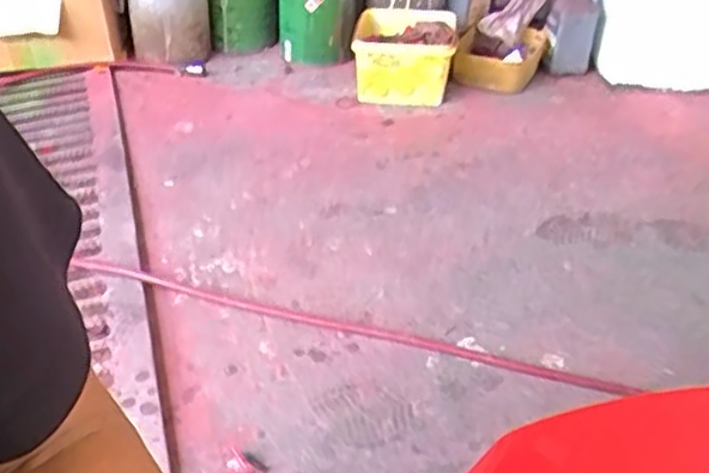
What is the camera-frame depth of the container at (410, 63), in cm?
161.5
